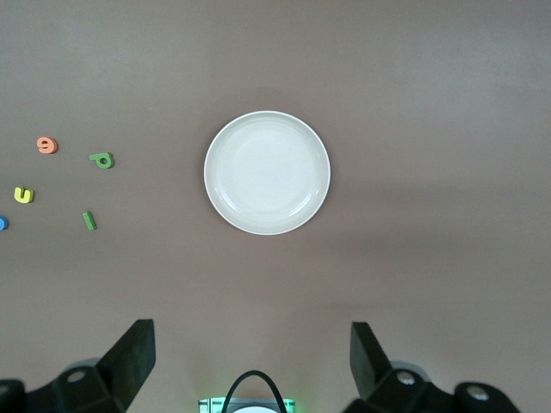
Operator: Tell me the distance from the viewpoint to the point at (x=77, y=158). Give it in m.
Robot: 0.531
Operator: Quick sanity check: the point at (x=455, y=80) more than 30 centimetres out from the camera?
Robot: Yes
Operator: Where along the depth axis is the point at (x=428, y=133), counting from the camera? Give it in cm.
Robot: 54.1
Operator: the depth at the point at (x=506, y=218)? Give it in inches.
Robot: 23.1
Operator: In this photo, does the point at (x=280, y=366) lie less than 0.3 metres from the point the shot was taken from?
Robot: No
